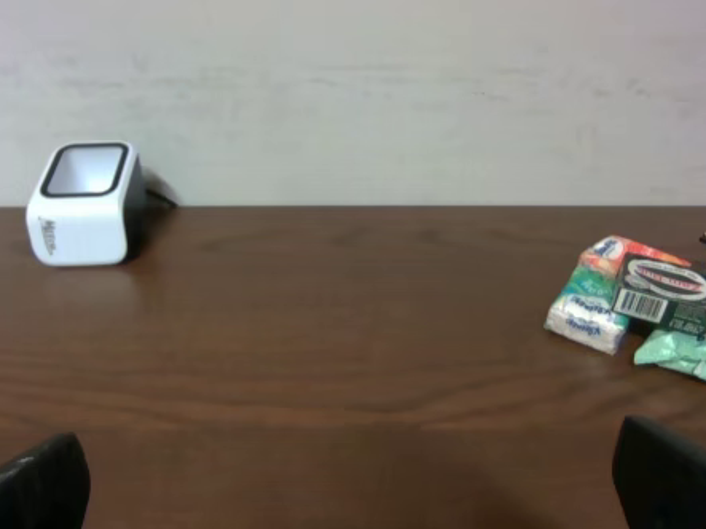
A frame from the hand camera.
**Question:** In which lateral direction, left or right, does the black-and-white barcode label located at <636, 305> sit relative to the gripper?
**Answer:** right

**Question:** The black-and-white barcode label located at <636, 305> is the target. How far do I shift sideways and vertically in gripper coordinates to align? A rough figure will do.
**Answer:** right by 21 cm, down by 10 cm

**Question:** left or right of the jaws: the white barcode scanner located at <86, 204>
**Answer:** left

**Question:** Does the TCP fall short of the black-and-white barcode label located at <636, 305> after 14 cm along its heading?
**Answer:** yes

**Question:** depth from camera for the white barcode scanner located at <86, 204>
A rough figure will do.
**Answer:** around 46 cm

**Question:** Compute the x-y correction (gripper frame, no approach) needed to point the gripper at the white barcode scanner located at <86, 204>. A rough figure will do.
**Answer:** left by 23 cm, down by 6 cm

